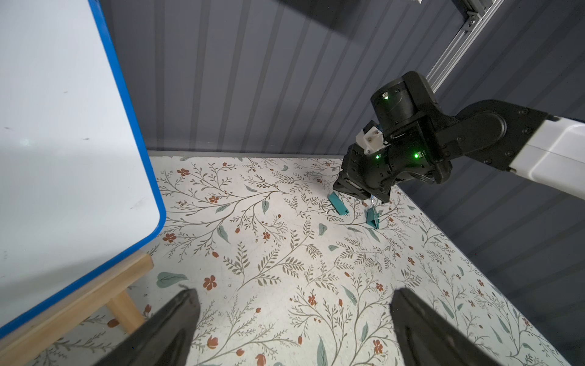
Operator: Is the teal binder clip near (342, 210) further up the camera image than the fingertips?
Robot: yes
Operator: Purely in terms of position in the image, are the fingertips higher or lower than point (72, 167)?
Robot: lower
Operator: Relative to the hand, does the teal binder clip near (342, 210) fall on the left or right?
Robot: right
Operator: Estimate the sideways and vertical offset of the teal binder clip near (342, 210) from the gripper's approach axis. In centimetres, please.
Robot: right: 10.9 centimetres, then down: 16.6 centimetres
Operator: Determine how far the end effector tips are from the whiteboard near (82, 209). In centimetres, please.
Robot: ~15.3 centimetres
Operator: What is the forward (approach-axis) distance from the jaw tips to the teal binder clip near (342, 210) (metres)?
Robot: ~0.313 metres
